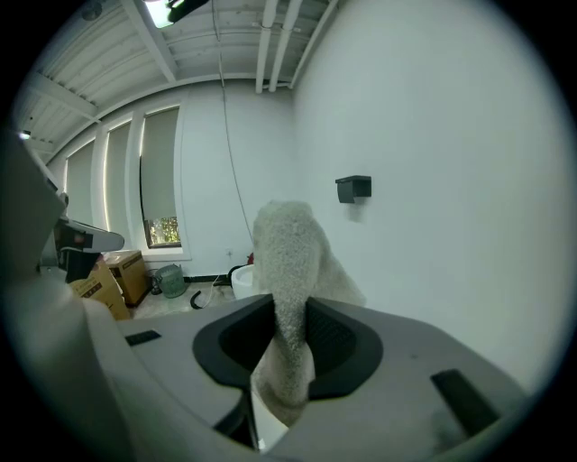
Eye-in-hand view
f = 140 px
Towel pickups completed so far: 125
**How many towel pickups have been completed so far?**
So far, 125 towel pickups have been completed.

**Quick sanity check: the spot at (281, 186) more than 4 m out from the camera? True or false?**
False.

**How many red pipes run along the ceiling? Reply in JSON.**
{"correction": "The pipes along the ceiling are white, not red.", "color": "white", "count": 2}

**How far back from the lens is the cloth at (289, 257) in metres?**
0.10 m.

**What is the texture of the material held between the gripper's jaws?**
Soft and fuzzy, like terry cloth

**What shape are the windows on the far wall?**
The windows are tall, narrow rectangles.

